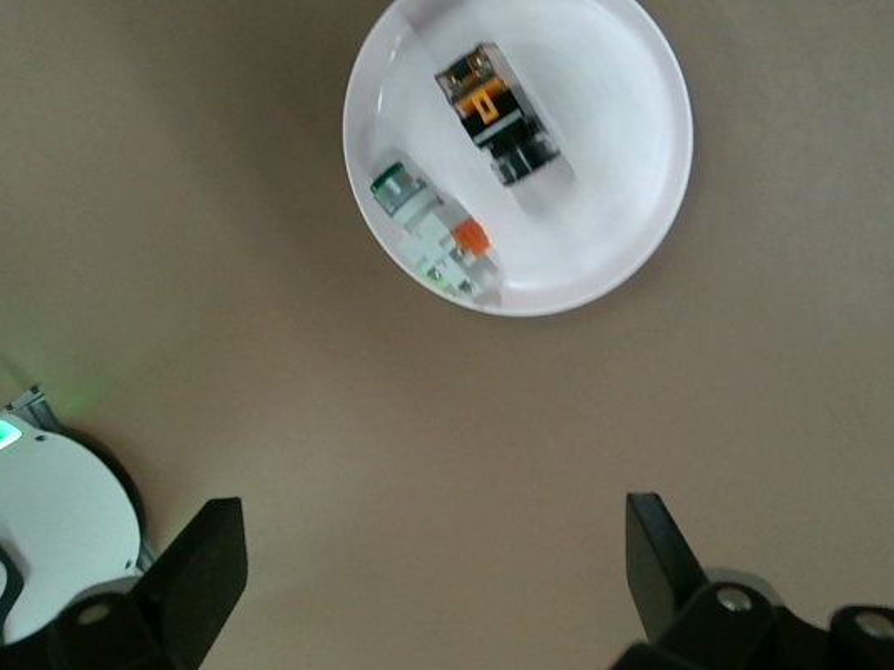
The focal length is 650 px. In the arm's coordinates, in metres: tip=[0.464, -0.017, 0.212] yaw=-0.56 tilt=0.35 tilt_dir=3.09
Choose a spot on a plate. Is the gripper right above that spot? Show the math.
Plate: at (571, 230)
Going straight down, the gripper lands at: (567, 278)
Offset right in the image ≈ 0.001 m
Offset up in the image ≈ 0.027 m
Image right, in the arm's axes = (cos(yaw), sin(yaw)) = (cos(-0.56), sin(-0.56)) = (0.847, -0.531)
Image up, in the arm's axes = (-sin(yaw), cos(yaw)) = (0.531, 0.847)
Move = offset right * image right + offset up * image up = 0.001 * (0.847, -0.531) + 0.027 * (0.531, 0.847) = (0.015, 0.022) m
Goal = tip + move = (0.464, -0.017) + (0.015, 0.022) = (0.479, 0.005) m
Length of the move = sqrt(0.015^2 + 0.022^2) = 0.027 m
Lined up (within 0.02 m)? 0.027 >= 0.02, so no
